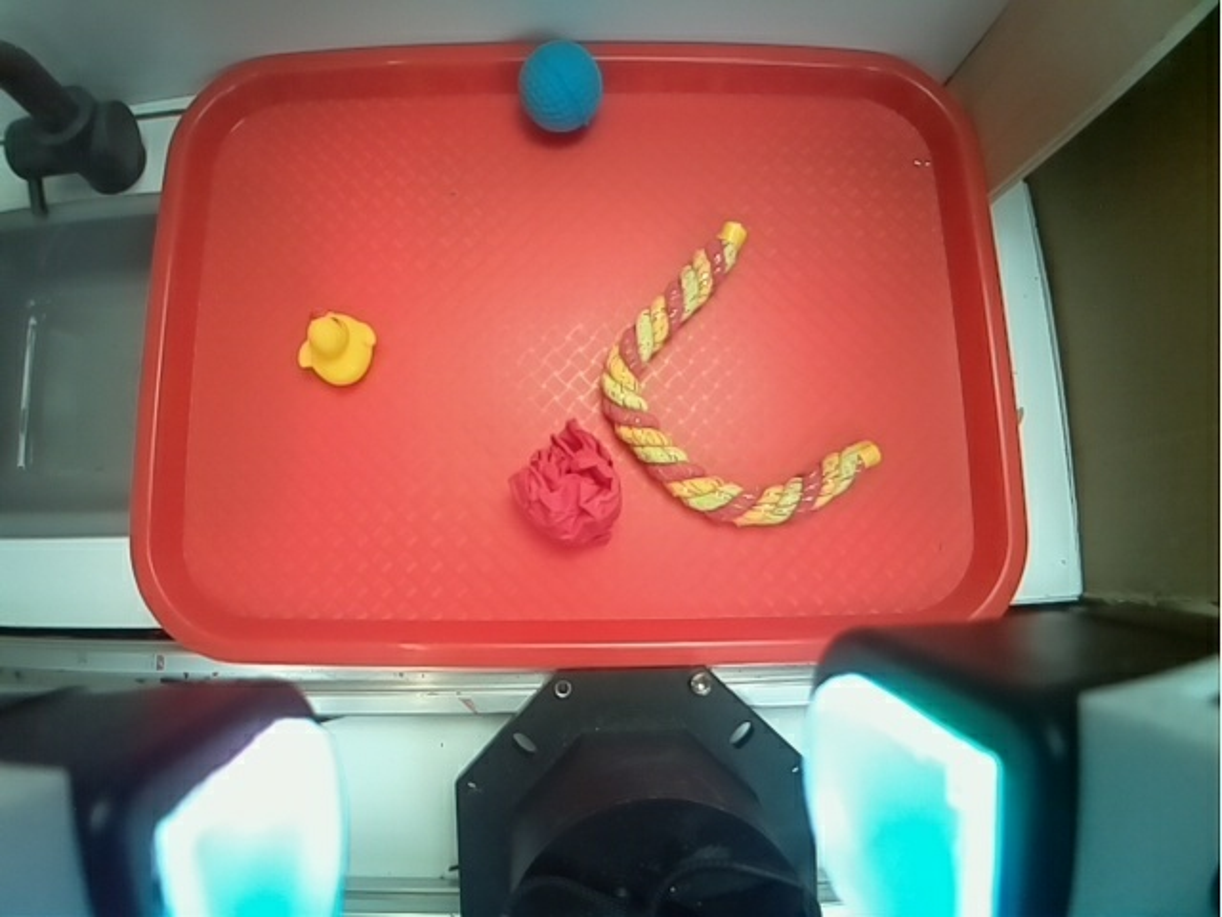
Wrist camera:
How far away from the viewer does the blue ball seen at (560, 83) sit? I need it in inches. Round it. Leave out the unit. 12
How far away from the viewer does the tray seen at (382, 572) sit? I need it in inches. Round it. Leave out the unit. 12
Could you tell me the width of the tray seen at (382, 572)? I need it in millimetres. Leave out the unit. 263
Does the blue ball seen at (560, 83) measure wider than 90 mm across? No
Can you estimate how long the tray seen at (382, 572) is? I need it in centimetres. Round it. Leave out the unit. 42
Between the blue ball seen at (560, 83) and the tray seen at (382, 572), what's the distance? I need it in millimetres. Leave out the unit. 253
